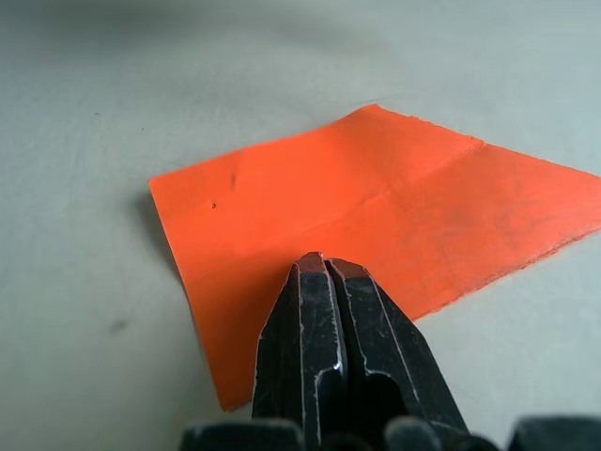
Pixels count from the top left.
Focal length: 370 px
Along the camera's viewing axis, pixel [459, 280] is 10.2 centimetres out.
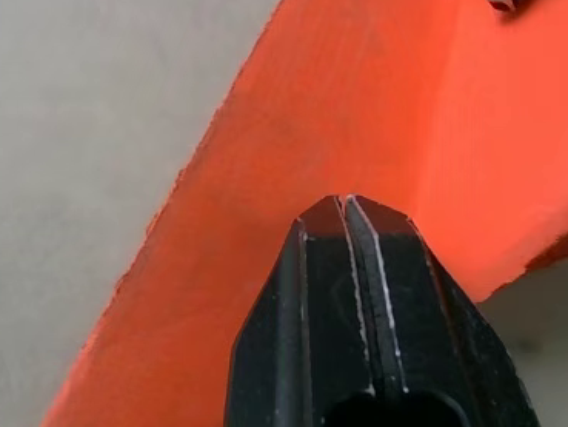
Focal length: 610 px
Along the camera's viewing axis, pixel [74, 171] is 10.2 centimetres out.
